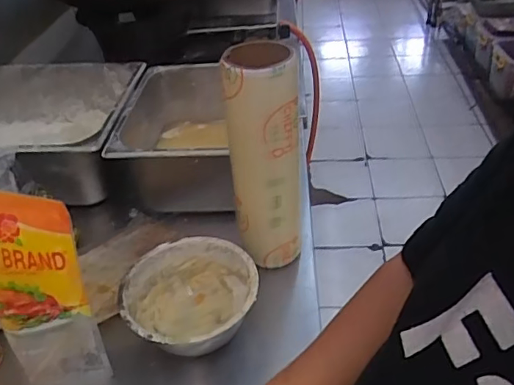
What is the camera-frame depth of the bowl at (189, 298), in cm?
67.9
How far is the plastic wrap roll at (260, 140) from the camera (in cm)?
70.2
